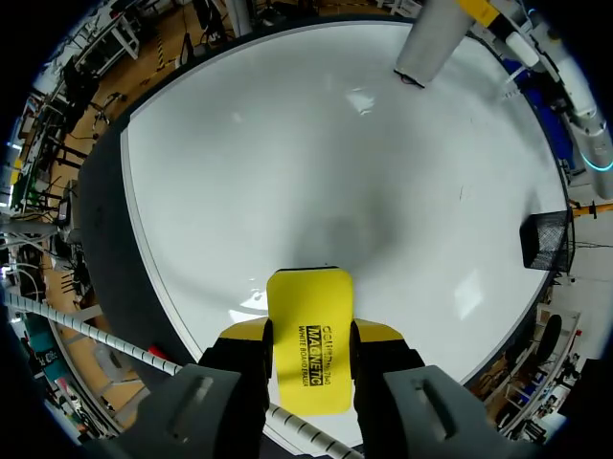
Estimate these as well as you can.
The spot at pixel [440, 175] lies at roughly 0.18 m from the camera.
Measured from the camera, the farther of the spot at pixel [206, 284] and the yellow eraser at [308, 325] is the spot at pixel [206, 284].
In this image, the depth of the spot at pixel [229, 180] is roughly 0.17 m.
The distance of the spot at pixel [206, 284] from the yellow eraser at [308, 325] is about 0.12 m.
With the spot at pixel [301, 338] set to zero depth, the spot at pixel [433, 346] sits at 0.07 m.
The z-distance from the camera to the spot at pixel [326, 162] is 0.17 m.
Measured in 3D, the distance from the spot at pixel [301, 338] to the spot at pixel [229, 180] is 0.15 m.
